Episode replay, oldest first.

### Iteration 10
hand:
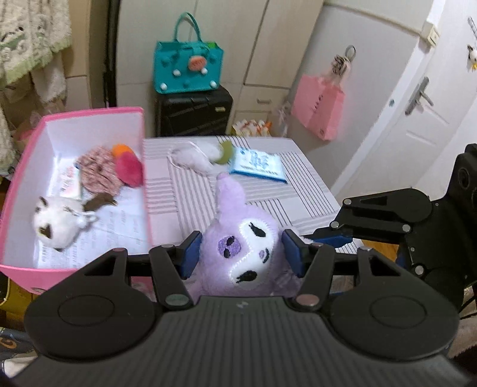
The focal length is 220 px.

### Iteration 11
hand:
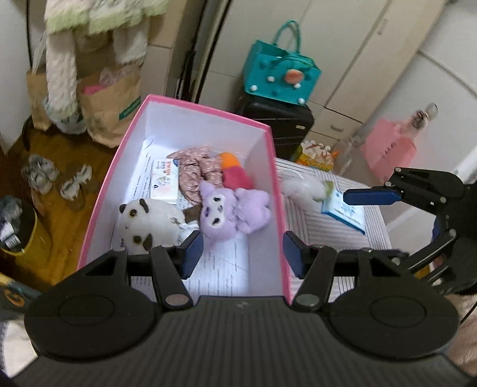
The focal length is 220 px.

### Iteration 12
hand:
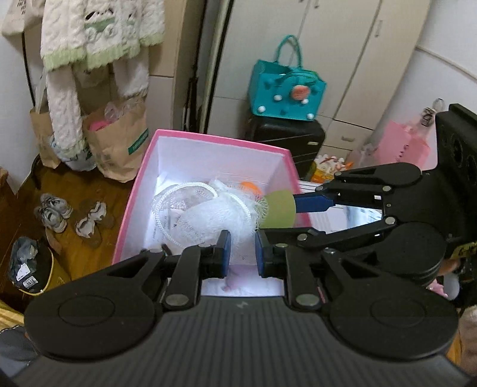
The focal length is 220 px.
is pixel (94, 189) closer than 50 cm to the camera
No.
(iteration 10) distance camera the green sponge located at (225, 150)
45.0 cm.
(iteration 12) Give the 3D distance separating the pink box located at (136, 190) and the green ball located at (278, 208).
15.8 cm.
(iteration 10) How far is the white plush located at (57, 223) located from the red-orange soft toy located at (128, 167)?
16.2 cm.
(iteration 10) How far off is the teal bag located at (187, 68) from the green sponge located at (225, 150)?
60.0 cm.
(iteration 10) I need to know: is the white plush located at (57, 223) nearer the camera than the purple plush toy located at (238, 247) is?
No.
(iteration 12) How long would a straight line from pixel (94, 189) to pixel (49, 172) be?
40.8 cm.
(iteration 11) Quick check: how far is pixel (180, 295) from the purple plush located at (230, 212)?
23.2 cm.
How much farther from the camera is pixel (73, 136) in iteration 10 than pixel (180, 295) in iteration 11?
26.9 cm.
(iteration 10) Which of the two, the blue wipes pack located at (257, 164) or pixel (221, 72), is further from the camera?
Pixel (221, 72).
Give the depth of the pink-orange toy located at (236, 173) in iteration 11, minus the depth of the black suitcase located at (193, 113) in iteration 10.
-60.0 cm.
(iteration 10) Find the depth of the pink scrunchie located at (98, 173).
33.3 cm.
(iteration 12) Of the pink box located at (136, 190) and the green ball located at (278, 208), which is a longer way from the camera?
The pink box.
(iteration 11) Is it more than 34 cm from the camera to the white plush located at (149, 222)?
No.
